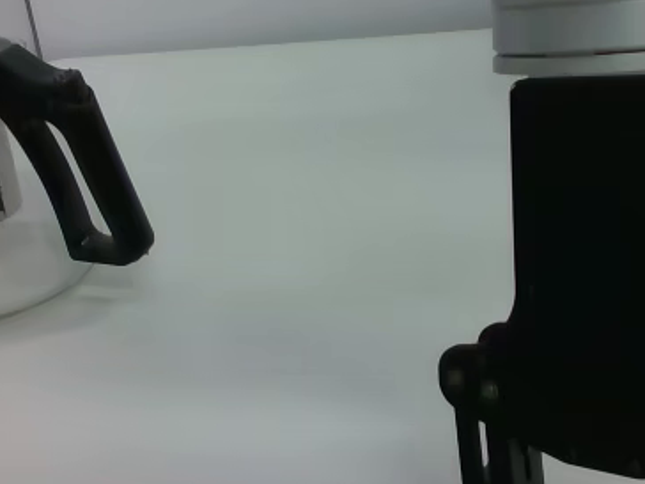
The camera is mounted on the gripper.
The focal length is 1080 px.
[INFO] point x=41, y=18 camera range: 87.1 centimetres
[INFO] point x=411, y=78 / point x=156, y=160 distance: 19.5 centimetres
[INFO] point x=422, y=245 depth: 51.9 centimetres
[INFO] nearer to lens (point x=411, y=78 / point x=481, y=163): point x=481, y=163
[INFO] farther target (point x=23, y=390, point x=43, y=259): point x=43, y=259
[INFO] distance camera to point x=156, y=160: 65.7 centimetres
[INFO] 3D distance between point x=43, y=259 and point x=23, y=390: 8.9 centimetres
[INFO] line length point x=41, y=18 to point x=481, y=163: 44.0 centimetres
